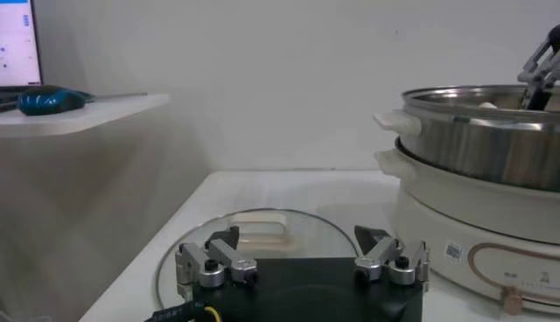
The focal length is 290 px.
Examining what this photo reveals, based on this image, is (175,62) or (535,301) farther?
(175,62)

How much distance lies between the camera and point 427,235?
364 millimetres

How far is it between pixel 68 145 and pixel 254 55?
562mm

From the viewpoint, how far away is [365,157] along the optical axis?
28.70 inches

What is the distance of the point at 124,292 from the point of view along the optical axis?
0.366 meters

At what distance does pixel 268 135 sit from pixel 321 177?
171 millimetres

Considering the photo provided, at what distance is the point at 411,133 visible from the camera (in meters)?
0.358

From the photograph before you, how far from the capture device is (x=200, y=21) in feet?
2.137

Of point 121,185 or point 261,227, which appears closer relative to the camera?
point 261,227

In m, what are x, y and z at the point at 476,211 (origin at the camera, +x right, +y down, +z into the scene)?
(0.209, 0.051, 0.307)

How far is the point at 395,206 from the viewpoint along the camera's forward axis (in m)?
0.554

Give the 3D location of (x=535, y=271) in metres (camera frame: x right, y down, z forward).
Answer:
(0.254, 0.108, 0.286)

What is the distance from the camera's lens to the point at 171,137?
749mm

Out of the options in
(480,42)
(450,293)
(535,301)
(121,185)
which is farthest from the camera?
(121,185)

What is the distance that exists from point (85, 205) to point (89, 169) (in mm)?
120

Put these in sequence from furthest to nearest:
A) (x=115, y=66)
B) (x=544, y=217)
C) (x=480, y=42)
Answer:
(x=115, y=66) > (x=480, y=42) > (x=544, y=217)

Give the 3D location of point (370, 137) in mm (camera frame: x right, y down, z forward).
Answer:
(217, -64, 711)

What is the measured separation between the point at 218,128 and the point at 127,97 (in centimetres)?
22.3

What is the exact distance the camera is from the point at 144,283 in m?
0.380

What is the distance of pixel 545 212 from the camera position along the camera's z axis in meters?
0.270

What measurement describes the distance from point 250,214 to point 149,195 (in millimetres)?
521

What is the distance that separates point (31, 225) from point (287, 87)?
87.9 cm

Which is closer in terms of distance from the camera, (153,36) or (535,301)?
(535,301)
